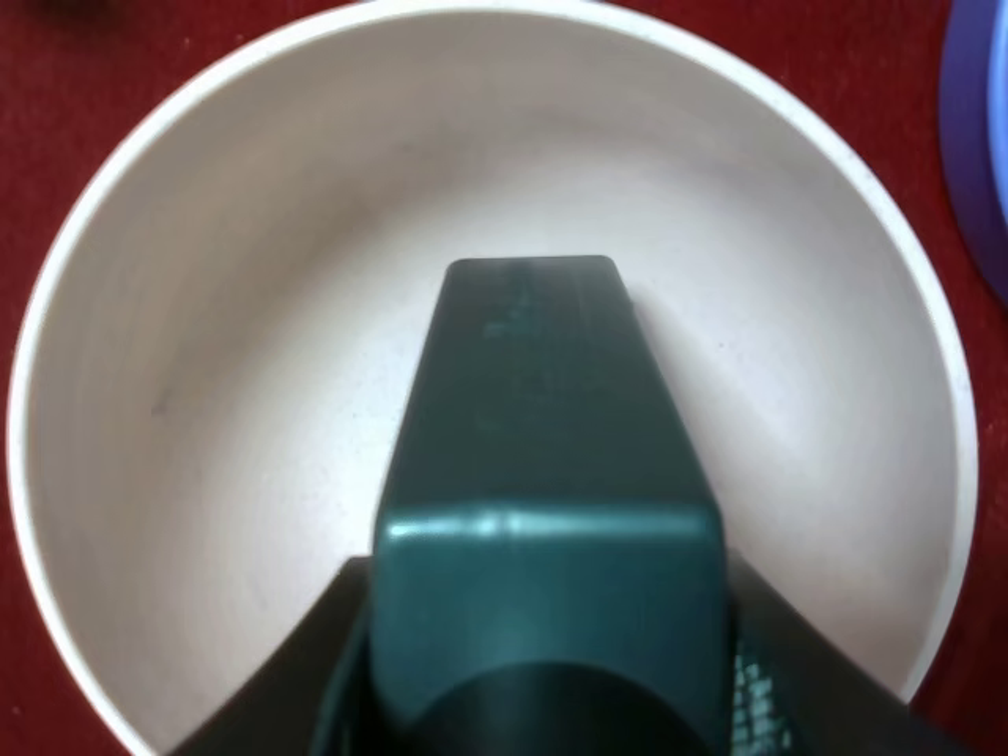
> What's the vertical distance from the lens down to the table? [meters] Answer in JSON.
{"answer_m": 0.216}
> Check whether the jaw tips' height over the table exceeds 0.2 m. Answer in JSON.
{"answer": false}
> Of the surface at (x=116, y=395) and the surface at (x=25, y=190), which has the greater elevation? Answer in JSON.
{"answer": "surface at (x=116, y=395)"}
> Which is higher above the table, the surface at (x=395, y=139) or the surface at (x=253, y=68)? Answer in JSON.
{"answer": "surface at (x=253, y=68)"}
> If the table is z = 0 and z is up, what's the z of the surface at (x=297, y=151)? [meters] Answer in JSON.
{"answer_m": 0.044}
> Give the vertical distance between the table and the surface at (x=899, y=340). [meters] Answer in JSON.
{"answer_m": 0.060}
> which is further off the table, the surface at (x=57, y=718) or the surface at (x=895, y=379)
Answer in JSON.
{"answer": "surface at (x=895, y=379)"}
